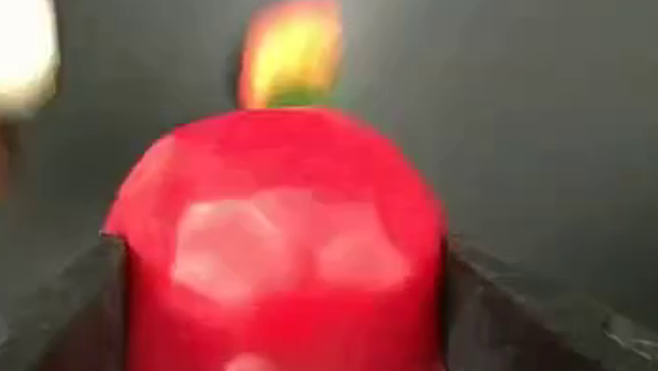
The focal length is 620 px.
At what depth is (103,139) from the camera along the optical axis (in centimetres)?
21.9

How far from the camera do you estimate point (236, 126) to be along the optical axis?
110 mm

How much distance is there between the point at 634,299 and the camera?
28.8 centimetres

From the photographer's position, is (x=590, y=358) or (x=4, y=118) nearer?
(x=590, y=358)

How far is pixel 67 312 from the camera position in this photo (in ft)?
0.235

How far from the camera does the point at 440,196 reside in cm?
25.8

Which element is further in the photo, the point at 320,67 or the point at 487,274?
the point at 320,67

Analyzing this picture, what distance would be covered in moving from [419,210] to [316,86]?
112 millimetres

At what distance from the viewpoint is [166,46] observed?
0.728ft

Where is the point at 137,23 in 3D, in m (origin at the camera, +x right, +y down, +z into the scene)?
(-0.071, -0.060, 0.218)

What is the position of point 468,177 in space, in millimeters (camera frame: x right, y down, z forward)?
(55, -3, 261)

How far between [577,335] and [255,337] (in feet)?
0.144

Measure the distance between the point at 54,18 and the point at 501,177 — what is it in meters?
0.186

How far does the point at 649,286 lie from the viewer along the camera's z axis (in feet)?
0.949

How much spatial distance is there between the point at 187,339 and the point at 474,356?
4.2 centimetres

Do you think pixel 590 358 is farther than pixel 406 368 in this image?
No

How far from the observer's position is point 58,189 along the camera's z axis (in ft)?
0.709

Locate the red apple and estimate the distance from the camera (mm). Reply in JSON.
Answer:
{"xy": [276, 288], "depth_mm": 94}
